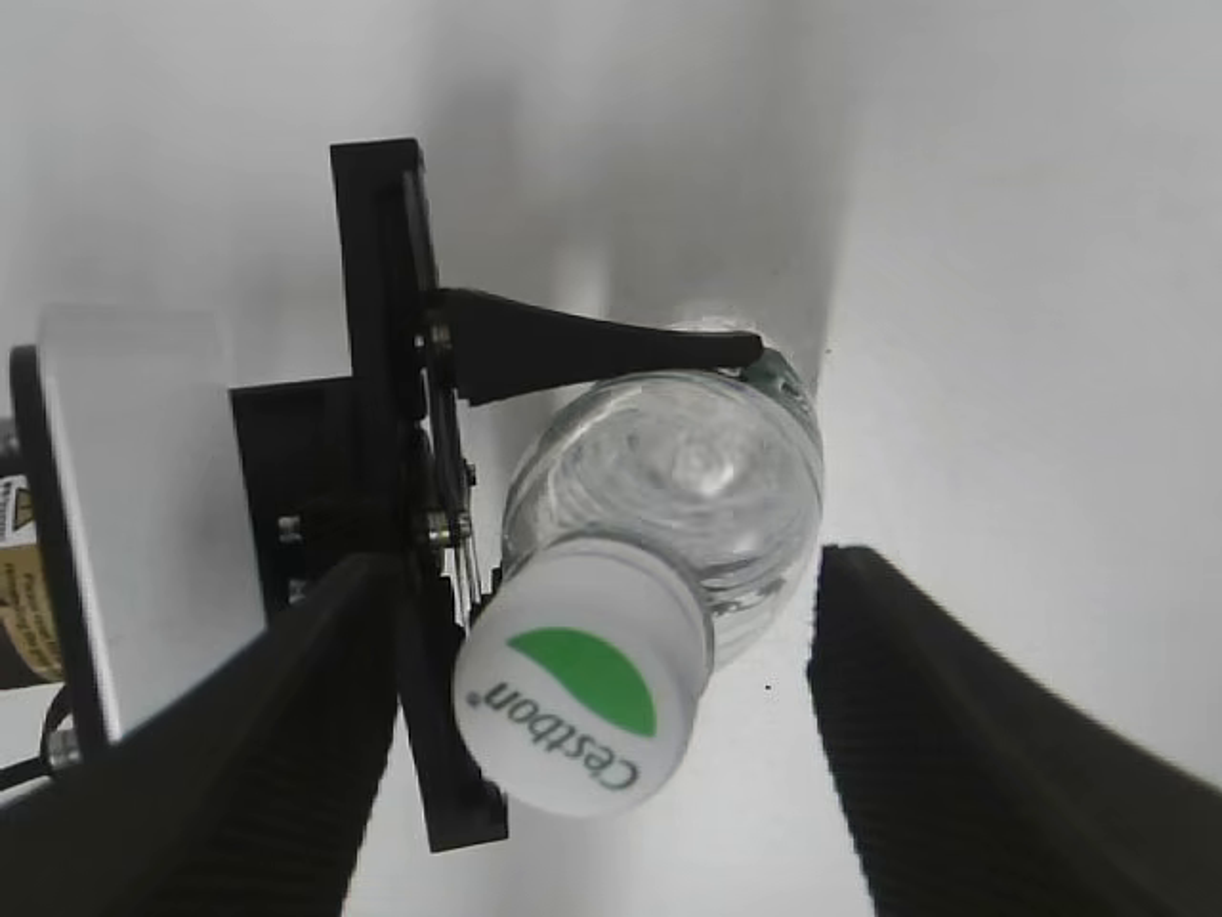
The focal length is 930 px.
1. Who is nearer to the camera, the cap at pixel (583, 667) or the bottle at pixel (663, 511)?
The cap is in front.
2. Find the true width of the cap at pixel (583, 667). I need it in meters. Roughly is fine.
Best guess: 0.03 meters.
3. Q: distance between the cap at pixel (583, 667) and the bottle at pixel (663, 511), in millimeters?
Close to 59 millimeters.
